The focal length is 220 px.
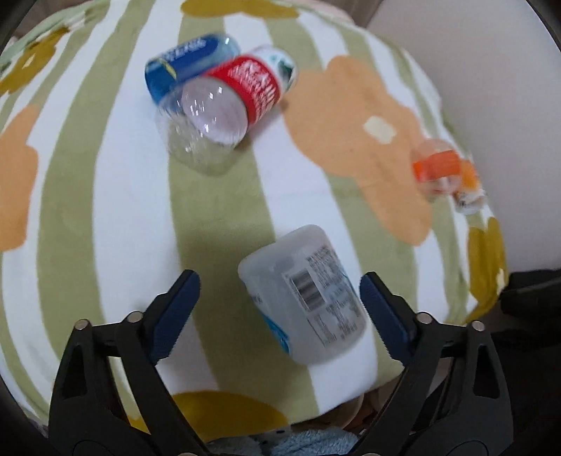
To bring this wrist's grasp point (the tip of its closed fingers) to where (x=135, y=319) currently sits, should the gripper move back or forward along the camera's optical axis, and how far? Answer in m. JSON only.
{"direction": "back", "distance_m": 0.066}

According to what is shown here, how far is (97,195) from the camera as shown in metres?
0.113

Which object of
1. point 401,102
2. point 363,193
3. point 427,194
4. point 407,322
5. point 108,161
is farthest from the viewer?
point 401,102

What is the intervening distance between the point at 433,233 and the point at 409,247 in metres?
0.061

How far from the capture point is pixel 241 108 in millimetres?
120

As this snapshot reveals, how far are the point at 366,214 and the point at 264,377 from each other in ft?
0.533

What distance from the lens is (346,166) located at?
20.3cm

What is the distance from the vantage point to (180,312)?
83 millimetres

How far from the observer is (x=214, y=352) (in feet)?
0.384

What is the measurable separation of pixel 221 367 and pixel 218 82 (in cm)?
18.1

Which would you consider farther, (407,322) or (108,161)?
(108,161)

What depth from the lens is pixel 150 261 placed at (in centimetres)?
11.5

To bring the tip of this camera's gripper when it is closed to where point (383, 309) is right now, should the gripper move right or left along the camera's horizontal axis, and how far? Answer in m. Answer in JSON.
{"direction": "right", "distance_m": 0.045}

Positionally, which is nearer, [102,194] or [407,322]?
[407,322]

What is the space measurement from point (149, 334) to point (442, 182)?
1.032ft

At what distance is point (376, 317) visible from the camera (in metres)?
0.084

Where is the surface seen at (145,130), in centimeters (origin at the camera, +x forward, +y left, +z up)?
(14.1, 11.0, 7.6)

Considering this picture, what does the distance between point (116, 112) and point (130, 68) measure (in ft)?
0.308

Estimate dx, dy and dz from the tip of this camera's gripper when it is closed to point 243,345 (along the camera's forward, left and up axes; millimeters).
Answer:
(-6, 23, -46)

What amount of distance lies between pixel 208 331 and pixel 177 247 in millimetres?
58

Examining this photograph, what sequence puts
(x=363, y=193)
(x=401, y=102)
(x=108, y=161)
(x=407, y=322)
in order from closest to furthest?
(x=407, y=322), (x=108, y=161), (x=363, y=193), (x=401, y=102)

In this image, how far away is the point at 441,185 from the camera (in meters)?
0.218

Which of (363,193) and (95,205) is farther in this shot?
(363,193)

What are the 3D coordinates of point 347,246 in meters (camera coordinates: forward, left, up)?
(0.171, -0.057, -0.020)

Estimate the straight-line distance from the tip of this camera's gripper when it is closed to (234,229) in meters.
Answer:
0.044

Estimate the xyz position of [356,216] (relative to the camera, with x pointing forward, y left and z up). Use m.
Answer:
(0.186, -0.070, 0.005)

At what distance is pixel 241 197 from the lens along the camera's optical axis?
151 mm
